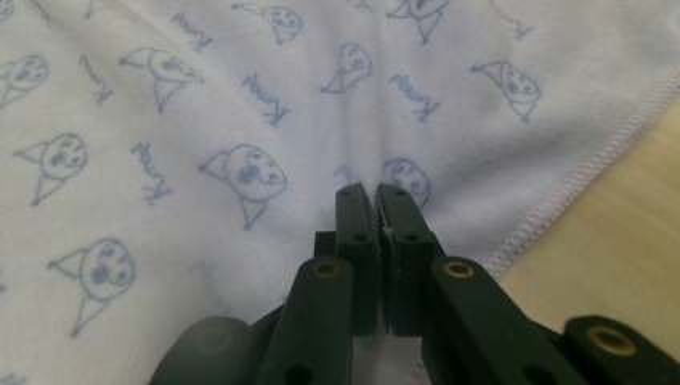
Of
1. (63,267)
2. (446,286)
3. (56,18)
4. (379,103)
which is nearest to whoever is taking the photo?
(446,286)

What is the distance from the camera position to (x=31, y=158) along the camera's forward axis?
131 mm

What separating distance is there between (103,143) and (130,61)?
0.043 meters

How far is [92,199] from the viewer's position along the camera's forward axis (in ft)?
0.394

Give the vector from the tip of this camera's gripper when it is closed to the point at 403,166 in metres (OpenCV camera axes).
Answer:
(0.013, -0.016, 0.010)

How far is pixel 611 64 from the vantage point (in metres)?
0.138

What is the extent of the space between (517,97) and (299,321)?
0.386 ft

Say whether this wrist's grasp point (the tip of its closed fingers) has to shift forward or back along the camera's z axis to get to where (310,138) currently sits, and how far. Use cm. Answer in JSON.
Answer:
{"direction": "forward", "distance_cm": 2.4}

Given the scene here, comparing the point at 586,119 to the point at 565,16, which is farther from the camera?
the point at 565,16

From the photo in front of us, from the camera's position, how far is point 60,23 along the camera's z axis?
0.545 ft

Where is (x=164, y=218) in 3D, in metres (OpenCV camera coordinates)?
(-0.059, 0.009, 0.116)

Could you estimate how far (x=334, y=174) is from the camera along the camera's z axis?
125 millimetres

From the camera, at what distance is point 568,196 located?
0.106m

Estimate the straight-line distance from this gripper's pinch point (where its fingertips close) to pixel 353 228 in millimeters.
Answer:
26

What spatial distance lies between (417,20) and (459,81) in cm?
4.1

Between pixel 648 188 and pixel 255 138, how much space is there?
14.4cm

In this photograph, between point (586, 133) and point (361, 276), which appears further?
point (586, 133)

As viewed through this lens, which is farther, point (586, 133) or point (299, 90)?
point (299, 90)

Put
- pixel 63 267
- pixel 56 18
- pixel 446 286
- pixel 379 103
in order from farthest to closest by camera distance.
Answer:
pixel 56 18 > pixel 379 103 > pixel 63 267 > pixel 446 286

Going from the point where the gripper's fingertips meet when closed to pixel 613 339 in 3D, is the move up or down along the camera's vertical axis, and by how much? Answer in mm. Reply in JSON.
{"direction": "down", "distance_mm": 18}

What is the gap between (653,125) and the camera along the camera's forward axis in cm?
11.7

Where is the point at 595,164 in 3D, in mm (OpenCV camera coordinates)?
(83, -9, 112)

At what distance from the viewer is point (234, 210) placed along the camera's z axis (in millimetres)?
119

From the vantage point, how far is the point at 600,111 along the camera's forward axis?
0.402 ft

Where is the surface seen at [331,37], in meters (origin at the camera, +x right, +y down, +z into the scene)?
(-0.004, -0.070, 0.159)

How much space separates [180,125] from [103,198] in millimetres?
38

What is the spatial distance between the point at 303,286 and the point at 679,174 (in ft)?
0.460
